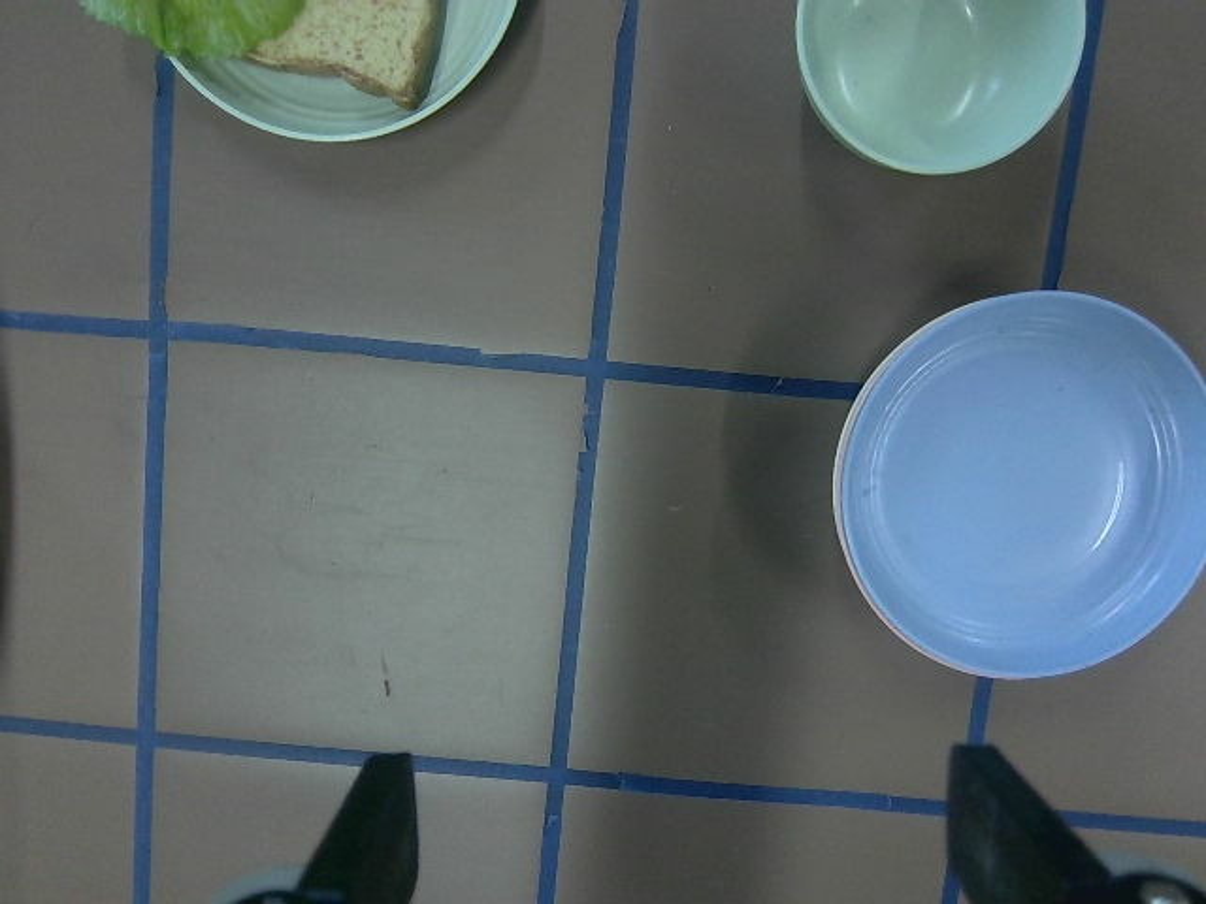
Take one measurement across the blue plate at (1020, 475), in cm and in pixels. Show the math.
True span ≈ 20.4 cm
Opposite edges: (1020, 294), (1020, 677)
Apparent span = 677 - 294 = 383 px
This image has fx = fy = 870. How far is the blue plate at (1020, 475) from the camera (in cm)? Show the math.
Depth = focal length × true span / apparent span = 870 × 20.4 / 383 = 46.3 cm
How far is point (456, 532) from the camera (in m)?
0.498
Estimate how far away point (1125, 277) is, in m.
0.481
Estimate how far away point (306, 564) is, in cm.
50.0
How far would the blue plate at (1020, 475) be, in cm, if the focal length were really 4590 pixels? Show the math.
Depth = focal length × true span / apparent span = 4590 × 20.4 / 383 = 244.5 cm
